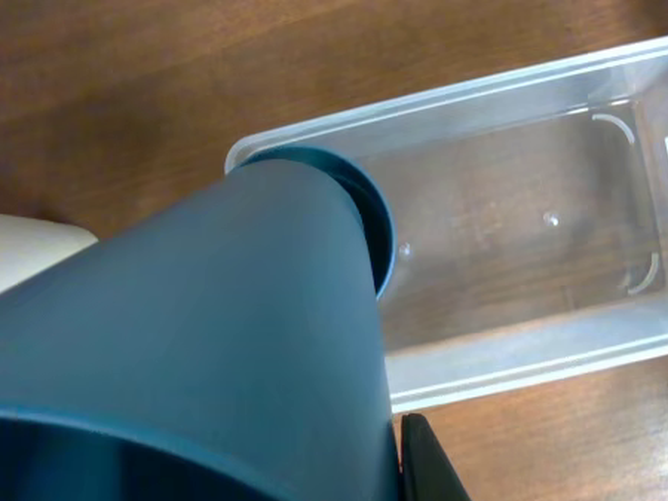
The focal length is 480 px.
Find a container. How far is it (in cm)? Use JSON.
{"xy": [575, 223], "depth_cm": 38.8}
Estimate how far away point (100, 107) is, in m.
0.394
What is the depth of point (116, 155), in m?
0.395
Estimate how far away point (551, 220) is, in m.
0.389
